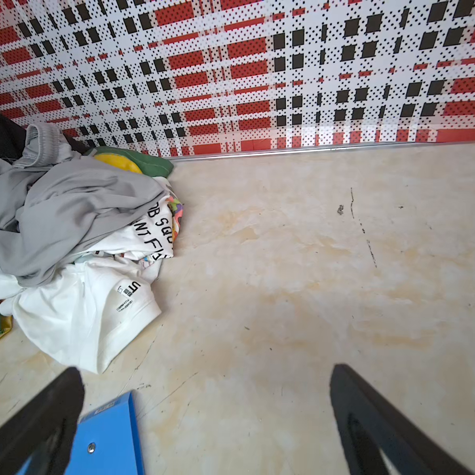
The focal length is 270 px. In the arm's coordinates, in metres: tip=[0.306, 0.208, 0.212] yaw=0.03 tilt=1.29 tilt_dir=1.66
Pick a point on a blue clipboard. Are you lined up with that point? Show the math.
Blue clipboard: at (108, 439)
Going straight down, the gripper lands at: (258, 470)
Error right in the image ≈ -0.139 m
Error up in the image ≈ 0.025 m
Image right, in the arm's axes = (cos(yaw), sin(yaw)) = (cos(0.03), sin(0.03)) = (1.000, 0.030)
Image up, in the arm's axes = (-sin(yaw), cos(yaw)) = (-0.030, 1.000)
Move = error right × image right + error up × image up = -0.139 × (1.000, 0.030) + 0.025 × (-0.030, 1.000) = (-0.140, 0.021) m
Target = tip + move = (0.306, 0.208) + (-0.140, 0.021) = (0.166, 0.229) m
Distance to move = √((-0.140)² + 0.021²) = 0.142 m
Lined up (within 0.02 m)? 0.142 ≥ 0.02, so no
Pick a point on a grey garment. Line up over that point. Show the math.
Grey garment: at (55, 197)
Going straight down, the gripper lands at: (258, 470)
Error right in the image ≈ -0.217 m
Error up in the image ≈ 0.254 m
Image right, in the arm's axes = (cos(yaw), sin(yaw)) = (cos(0.03), sin(0.03)) = (1.000, 0.030)
Image up, in the arm's axes = (-sin(yaw), cos(yaw)) = (-0.030, 1.000)
Move = error right × image right + error up × image up = -0.217 × (1.000, 0.030) + 0.254 × (-0.030, 1.000) = (-0.225, 0.247) m
Target = tip + move = (0.306, 0.208) + (-0.225, 0.247) = (0.081, 0.455) m
Distance to move = √((-0.225)² + 0.247²) = 0.334 m
Lined up already (within 0.02 m)? 0.334 ≥ 0.02, so no
